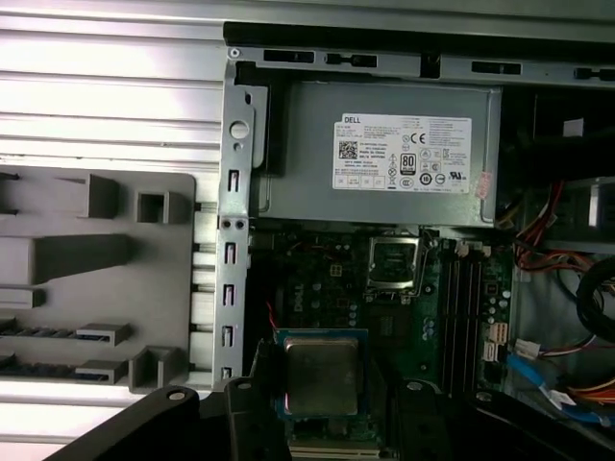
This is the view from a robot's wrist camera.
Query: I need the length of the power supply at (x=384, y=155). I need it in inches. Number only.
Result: 4.8
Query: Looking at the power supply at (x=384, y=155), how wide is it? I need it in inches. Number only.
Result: 3.1
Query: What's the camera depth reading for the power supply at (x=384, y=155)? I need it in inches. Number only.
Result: 8.5
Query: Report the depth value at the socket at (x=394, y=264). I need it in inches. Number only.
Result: 14.2
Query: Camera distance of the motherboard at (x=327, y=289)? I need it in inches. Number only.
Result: 14.2
